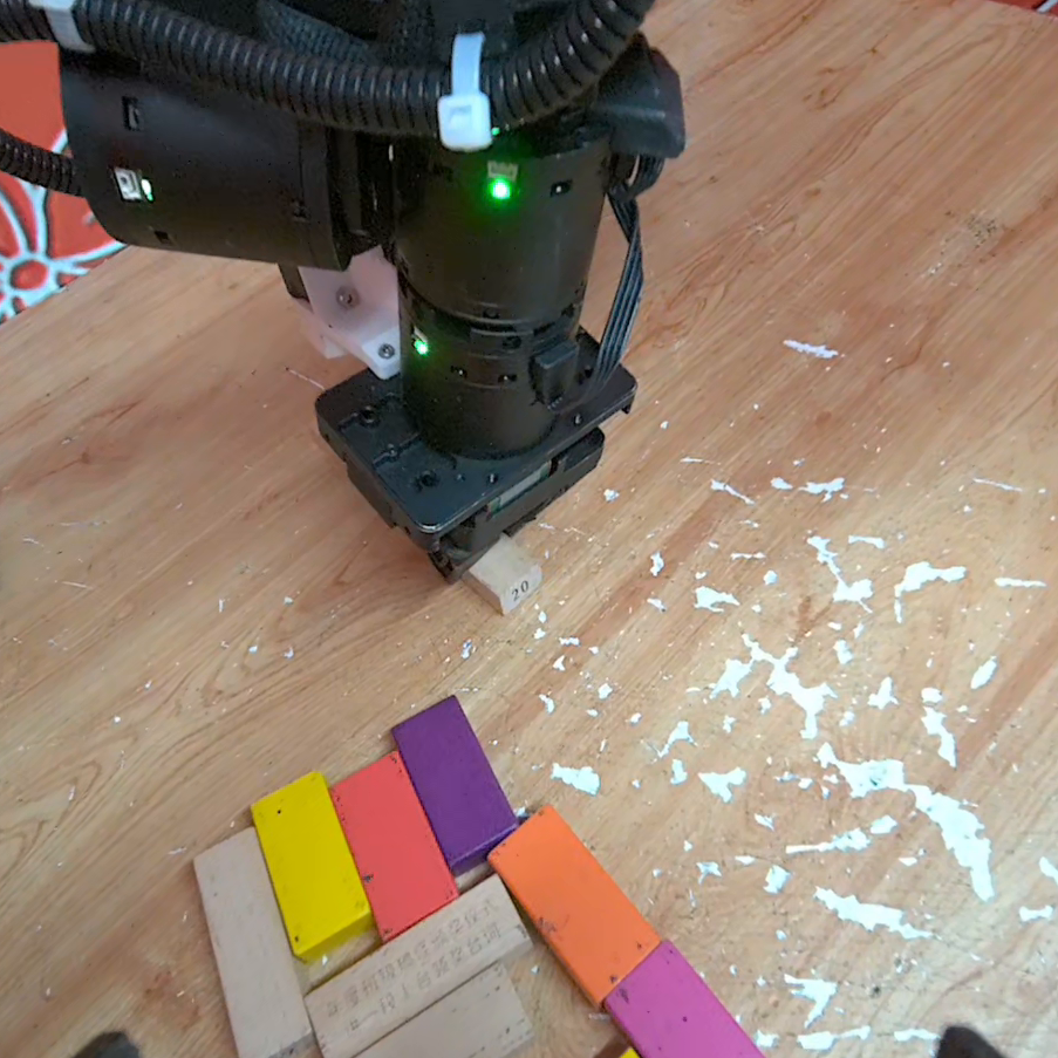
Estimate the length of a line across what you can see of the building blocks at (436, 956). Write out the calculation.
Physical span ≈ 7.7 cm
Opposite edges: (314, 1033), (515, 908)
Span in pixels = √((515 − 314)² + (1033 − 908)²) = 237 px
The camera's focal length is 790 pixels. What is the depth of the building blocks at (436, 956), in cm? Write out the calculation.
Distance = focal length × physical span / span in pixels = 790 × 7.7 / 237 = 25.7 cm
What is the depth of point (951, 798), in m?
0.29
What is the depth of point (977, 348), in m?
0.40
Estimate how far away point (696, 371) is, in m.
0.41
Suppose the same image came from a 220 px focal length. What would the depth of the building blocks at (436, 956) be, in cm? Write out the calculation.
Distance = focal length × physical span / span in pixels = 220 × 7.7 / 237 = 7.1 cm
